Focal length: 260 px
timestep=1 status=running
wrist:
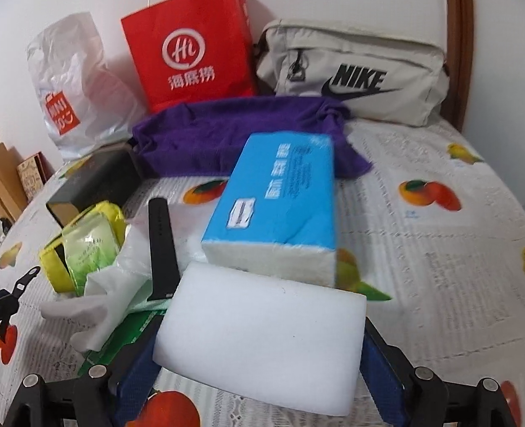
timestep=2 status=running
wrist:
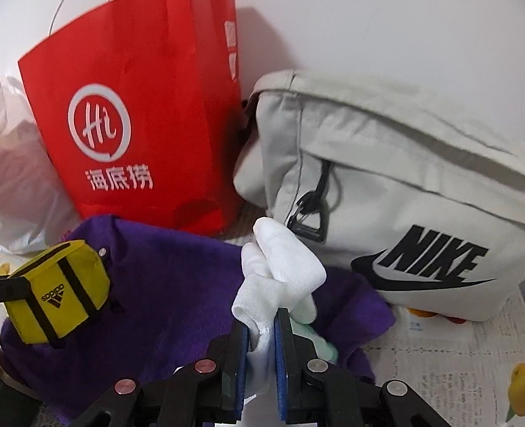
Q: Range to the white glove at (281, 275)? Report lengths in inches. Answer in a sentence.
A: The white glove at (281, 275) has a depth from the camera of 5.1 in.
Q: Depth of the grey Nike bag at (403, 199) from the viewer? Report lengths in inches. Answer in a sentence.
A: The grey Nike bag at (403, 199) has a depth from the camera of 6.5 in.
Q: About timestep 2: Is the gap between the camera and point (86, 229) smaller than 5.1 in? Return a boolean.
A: false
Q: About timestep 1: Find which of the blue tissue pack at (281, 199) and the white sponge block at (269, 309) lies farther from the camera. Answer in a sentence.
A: In terms of distance to the camera, between the blue tissue pack at (281, 199) and the white sponge block at (269, 309) the larger belongs to the blue tissue pack.
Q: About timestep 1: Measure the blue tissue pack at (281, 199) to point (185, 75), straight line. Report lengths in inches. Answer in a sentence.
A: Between the blue tissue pack at (281, 199) and point (185, 75), the distance is 16.4 in.
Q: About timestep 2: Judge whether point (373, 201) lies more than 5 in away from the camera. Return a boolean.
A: true
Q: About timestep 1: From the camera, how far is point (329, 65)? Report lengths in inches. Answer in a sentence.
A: The distance between the camera and point (329, 65) comes out to 15.0 in.
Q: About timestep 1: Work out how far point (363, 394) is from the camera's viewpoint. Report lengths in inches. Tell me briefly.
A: Point (363, 394) appears at a camera distance of 4.8 in.
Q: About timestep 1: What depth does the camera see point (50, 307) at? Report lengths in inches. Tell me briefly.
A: From the lens, point (50, 307) is about 5.5 in away.
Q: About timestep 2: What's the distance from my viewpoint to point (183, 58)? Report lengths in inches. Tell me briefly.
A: Point (183, 58) sits 6.7 in from the camera.
